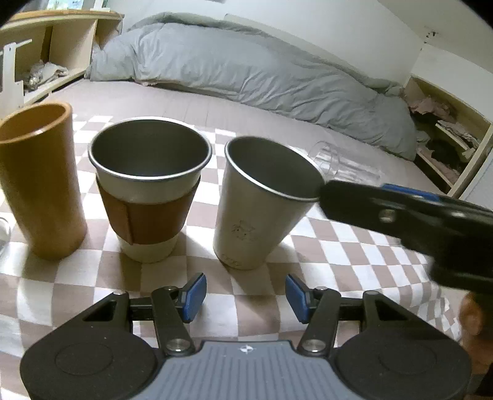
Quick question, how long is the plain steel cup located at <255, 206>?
11.1 centimeters
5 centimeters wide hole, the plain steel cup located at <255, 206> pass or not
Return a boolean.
false
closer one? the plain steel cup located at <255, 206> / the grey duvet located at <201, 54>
the plain steel cup
